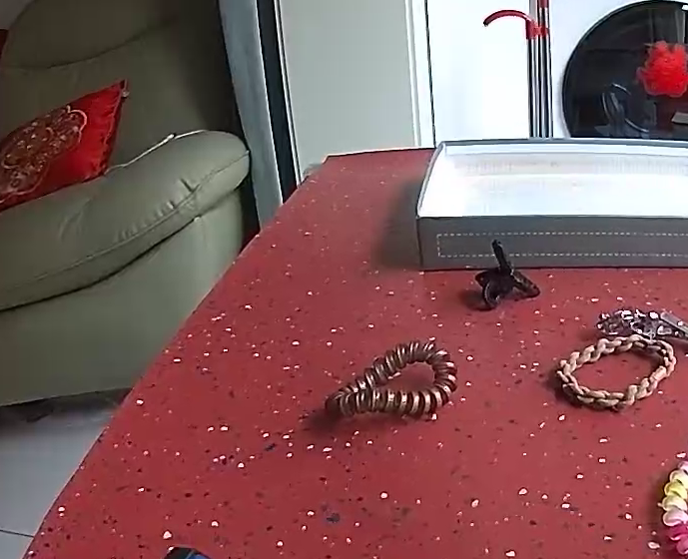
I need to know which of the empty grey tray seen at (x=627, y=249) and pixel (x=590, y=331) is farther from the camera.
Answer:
empty grey tray seen at (x=627, y=249)
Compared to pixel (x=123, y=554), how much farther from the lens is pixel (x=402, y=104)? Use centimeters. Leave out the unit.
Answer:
95.7
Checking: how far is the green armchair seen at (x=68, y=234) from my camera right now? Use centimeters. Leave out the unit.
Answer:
103.5
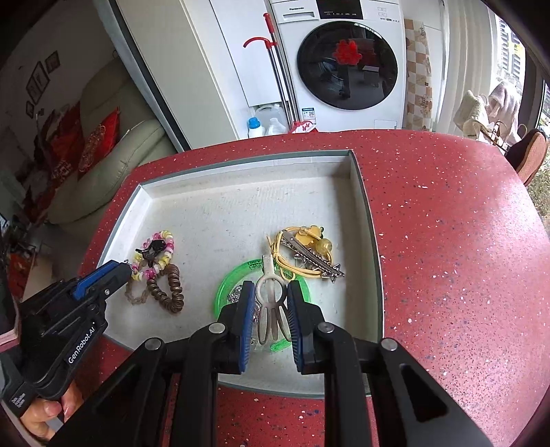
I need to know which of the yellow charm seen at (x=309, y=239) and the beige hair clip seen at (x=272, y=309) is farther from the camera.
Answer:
yellow charm
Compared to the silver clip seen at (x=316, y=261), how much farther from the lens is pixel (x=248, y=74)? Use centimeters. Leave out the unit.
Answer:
69.5
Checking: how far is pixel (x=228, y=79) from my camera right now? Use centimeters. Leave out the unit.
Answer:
76.7
